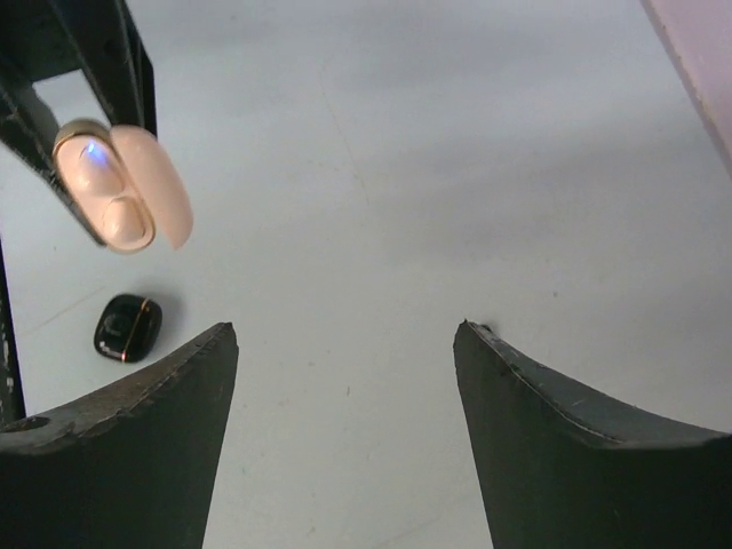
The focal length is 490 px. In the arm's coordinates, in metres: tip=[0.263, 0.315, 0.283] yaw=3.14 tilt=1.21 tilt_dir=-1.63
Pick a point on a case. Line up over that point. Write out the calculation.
Case: at (128, 328)
Going straight down, the gripper lands at: (298, 399)
Error right in the image ≈ -0.132 m
Error up in the image ≈ 0.050 m
Image right, in the arm's axes = (cos(yaw), sin(yaw)) = (cos(3.14), sin(3.14)) = (-1.000, 0.002)
Image up, in the arm's axes = (-sin(yaw), cos(yaw)) = (-0.002, -1.000)
Move = error right * image right + error up * image up = -0.132 * (-1.000, 0.002) + 0.050 * (-0.002, -1.000) = (0.132, -0.050) m
Goal = tip + move = (0.263, 0.315) + (0.132, -0.050) = (0.395, 0.265) m
Distance to move = sqrt(0.132^2 + (-0.050)^2) = 0.141 m
Lined up before moving (within 0.02 m)? 0.141 >= 0.02, so no
